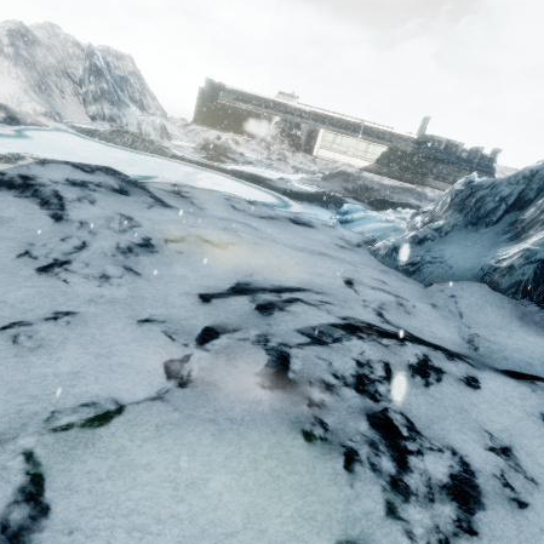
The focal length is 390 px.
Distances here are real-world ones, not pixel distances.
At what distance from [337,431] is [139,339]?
8.96 ft

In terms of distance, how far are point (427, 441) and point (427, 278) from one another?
27.1 feet

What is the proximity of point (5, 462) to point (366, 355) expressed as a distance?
4.47 meters

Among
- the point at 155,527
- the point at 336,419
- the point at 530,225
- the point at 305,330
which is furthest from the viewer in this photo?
the point at 530,225

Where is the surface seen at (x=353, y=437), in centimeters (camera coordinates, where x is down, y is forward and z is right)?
(182, 418, 87)

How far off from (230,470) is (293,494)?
618 mm

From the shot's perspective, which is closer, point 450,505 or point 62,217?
point 450,505

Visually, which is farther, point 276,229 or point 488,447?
point 276,229

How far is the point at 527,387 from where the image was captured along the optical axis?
6496 millimetres

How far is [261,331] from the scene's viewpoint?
19.2 ft

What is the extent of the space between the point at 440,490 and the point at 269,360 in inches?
92.0

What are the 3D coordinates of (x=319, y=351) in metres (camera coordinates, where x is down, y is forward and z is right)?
(1.14, 5.48, 0.65)

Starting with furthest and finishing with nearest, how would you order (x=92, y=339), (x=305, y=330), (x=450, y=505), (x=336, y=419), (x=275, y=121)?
(x=275, y=121) → (x=305, y=330) → (x=92, y=339) → (x=336, y=419) → (x=450, y=505)

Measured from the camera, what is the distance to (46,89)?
27228 mm

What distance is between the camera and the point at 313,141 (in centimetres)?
4405

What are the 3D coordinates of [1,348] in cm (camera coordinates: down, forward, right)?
(86, 404, -305)

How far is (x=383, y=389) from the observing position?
4.98 m

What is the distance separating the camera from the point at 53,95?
27876 mm

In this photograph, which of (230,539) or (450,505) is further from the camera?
(450,505)

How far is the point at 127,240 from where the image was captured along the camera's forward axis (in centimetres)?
819

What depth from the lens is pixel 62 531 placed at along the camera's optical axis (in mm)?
2542

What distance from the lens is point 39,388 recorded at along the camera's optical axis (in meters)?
3.67

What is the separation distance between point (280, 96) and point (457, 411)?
48.6m
